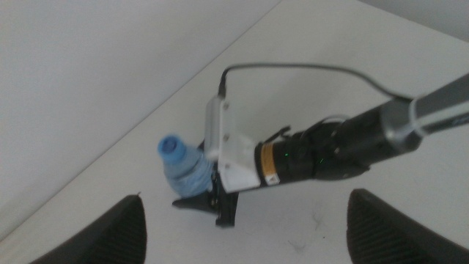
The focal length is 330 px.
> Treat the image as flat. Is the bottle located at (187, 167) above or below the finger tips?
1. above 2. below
1
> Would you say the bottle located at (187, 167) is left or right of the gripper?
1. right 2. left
2
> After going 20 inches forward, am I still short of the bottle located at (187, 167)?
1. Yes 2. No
2
